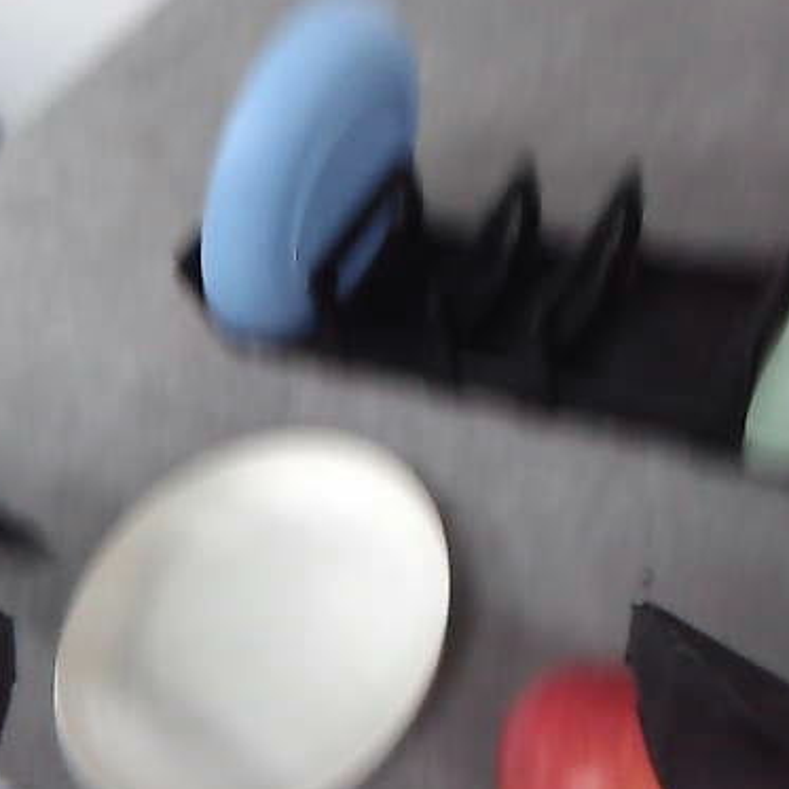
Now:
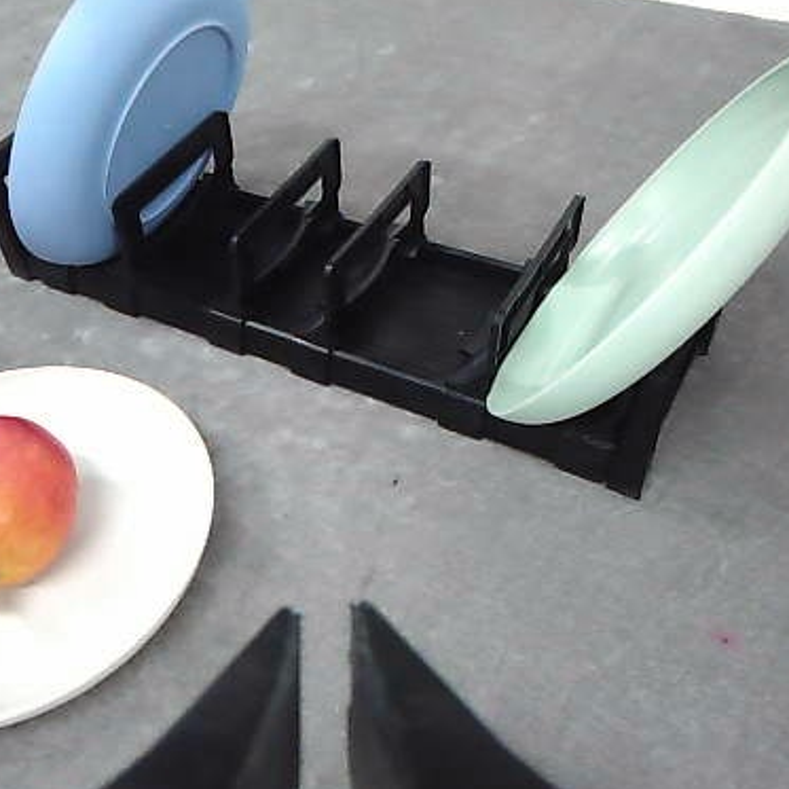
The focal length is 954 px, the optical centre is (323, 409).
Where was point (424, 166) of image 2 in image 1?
[634, 168]
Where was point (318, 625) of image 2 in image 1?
hidden
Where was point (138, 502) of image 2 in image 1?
[377, 580]
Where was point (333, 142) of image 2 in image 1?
[527, 167]
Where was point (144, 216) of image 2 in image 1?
[345, 279]
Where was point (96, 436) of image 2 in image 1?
[327, 514]
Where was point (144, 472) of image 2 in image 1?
[379, 548]
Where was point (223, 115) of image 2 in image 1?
[408, 159]
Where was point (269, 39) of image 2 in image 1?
[448, 52]
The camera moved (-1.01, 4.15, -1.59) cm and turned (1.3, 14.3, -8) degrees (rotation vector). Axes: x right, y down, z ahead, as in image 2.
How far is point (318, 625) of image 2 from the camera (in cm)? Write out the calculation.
Same point in image 1: hidden, so can't triangulate
Depth ≈ 41.6 cm
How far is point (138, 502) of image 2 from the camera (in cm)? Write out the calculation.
Same point in image 1: (377, 580)
Lens distortion: small
Corrected for the turn = (377, 580) rotated by (-1.3, -14.3, 8) degrees = (110, 595)
Disparity in y = 595 − 502 = 93 px
Pixels from centre = 595 − 409 = 186 px
Depth = (focal length × move down − pixels from centre × move ahead) / disparity = (954 × 4.15 − 186 × (-1.59)) / 93 = (3959.1 − (-295.74)) / 93 = 4254.84 / 93 = 45.8 cm
